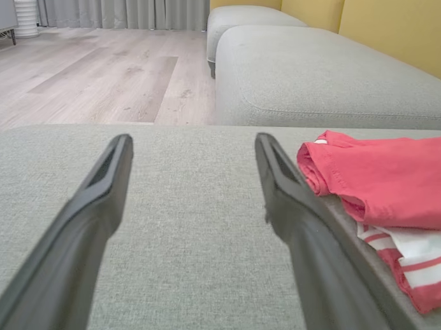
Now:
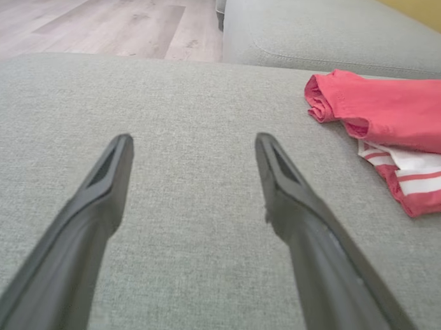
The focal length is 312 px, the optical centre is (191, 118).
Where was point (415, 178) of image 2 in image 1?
[420, 267]
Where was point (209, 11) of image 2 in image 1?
[201, 60]
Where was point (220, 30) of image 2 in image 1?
[212, 78]
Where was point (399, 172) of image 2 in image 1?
[403, 261]
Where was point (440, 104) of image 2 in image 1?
[437, 171]
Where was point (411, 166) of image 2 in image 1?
[415, 252]
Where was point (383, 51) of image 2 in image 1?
[374, 99]
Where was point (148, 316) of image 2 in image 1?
out of view
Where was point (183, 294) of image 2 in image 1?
out of view
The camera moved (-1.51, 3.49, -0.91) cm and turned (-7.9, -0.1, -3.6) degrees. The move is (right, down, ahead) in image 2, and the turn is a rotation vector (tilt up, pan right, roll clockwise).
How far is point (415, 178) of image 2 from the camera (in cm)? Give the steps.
Match in image 1: (420, 267)
Lens distortion: too large to triangulate
Depth ~ 21.2 cm
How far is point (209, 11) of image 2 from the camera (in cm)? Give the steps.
Match in image 1: (201, 60)
Lens distortion: small
Corrected for the turn = (201, 60) rotated by (7.9, 0.1, 3.6) degrees = (207, 15)
Parallax in y = 15 - 11 = 4 px, too small to triangulate
Depth ~ 221.3 cm
